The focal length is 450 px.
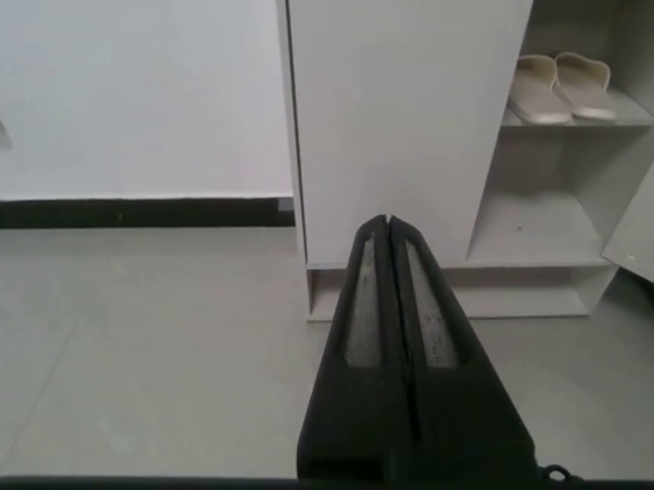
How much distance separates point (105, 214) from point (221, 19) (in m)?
0.428

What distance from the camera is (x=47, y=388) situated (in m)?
0.647

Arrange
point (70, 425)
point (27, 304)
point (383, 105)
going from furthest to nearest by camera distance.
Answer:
point (27, 304), point (70, 425), point (383, 105)

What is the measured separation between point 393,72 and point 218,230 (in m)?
0.525

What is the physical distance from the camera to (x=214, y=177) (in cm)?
81.3

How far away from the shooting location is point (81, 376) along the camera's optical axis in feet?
2.161

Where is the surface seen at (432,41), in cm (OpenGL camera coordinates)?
(10.0, 19.3, -41.9)

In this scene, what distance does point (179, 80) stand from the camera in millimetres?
700

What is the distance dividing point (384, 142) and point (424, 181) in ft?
0.244

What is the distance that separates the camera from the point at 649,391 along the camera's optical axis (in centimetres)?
61.7

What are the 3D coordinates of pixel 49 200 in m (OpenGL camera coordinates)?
(-0.507, 0.081, -0.840)

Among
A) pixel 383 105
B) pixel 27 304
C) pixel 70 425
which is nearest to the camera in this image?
pixel 383 105

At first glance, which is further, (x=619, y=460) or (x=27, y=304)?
(x=27, y=304)

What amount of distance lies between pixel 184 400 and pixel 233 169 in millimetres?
394

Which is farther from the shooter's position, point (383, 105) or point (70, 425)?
point (70, 425)

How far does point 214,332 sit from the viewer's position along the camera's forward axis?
2.320 feet

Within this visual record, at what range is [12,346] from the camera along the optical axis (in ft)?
2.302

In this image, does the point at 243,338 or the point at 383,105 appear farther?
the point at 243,338

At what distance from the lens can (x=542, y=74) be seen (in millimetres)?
581

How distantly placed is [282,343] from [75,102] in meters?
0.502

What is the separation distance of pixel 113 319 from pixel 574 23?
0.840 metres

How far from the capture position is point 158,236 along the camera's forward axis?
85.8 centimetres

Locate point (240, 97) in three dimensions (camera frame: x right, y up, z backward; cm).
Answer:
(-13.7, 23.5, -71.6)
